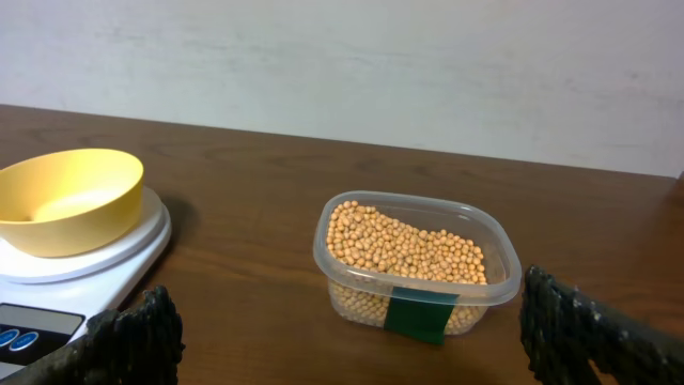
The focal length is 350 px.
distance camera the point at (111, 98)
Roughly 617 millimeters from the viewpoint.
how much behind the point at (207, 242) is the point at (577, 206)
Close to 131 millimeters.
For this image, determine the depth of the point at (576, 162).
Looks like 618 millimeters.
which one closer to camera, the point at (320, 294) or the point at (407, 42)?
Should be the point at (320, 294).
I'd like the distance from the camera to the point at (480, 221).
318 millimeters.
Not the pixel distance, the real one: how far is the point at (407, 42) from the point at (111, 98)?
525 millimeters
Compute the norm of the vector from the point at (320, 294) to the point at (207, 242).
About 137 millimeters.
